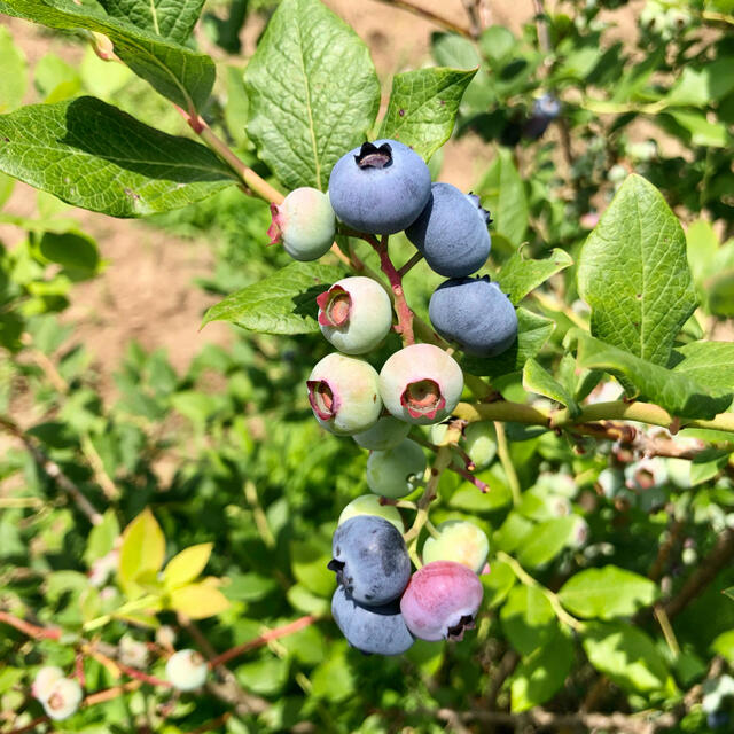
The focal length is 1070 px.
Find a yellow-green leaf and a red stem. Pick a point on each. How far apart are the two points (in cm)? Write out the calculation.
Yellow-green leaf: at (141, 549), depth ≈ 26.9 cm
Red stem: at (262, 640), depth ≈ 30.6 cm
Offset across the image ≈ 4.2 cm
Depth offset = 30.6 − 26.9 = 3.7 cm
Straight-line distance = √(offset across the image² + depth offset²) = √(4.2² + 3.7²) = 5.6 cm
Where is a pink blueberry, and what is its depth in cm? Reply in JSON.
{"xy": [442, 601], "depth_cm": 18.1}
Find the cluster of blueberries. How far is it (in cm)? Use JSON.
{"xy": [396, 388], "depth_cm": 16.9}
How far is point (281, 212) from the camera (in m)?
0.17
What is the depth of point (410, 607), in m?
0.18
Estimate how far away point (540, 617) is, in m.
0.26
